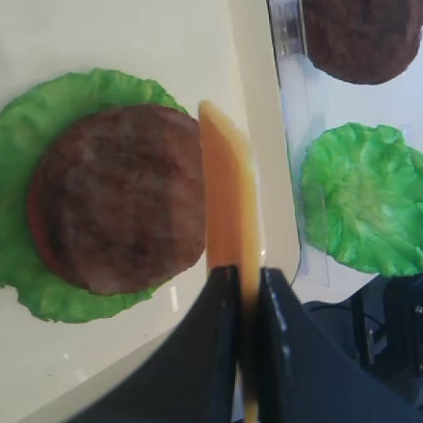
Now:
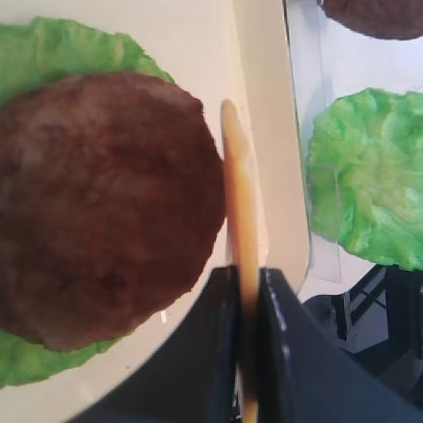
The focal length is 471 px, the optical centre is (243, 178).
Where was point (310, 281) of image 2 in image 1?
[307, 285]
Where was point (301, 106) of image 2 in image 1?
[294, 136]
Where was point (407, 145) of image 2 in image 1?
[380, 169]
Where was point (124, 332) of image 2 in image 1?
[145, 289]
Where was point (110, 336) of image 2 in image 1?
[135, 289]
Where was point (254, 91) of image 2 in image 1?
[254, 122]
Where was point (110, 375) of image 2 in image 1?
[133, 338]
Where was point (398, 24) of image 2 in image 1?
[366, 72]
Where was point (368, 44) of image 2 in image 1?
[357, 88]
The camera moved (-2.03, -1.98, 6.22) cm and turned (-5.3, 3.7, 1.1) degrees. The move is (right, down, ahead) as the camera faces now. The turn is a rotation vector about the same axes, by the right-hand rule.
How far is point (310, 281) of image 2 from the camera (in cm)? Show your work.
Match in image 1: (307, 285)
Lens distortion: small
Without the rotation = (307, 285) rotated by (5.3, -3.7, -1.1) degrees = (277, 239)
Shift in y = 239 - 281 = -42 px
Pixels from centre = 239 - 178 = 61 px
Depth = (focal length · move down - pixels from centre · move ahead) / shift = (471 · (-1.98) - 61 · 6.22) / (-42) = (-932.58 - 379.42) / (-42) = -1312 / (-42) = 31.2 cm
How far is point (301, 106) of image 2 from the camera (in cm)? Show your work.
Match in image 1: (294, 136)
Lens distortion: small
Without the rotation = (294, 136) rotated by (5.3, -3.7, -1.1) degrees = (263, 91)
Shift in x = 263 - 301 = -38 px
Pixels from centre = 263 - 243 = 20 px
Depth = (focal length · move right - pixels from centre · move ahead) / shift = (471 · (-2.03) - 20 · 6.22) / (-38) = (-956.13 - 124.4) / (-38) = -1080.53 / (-38) = 28.4 cm
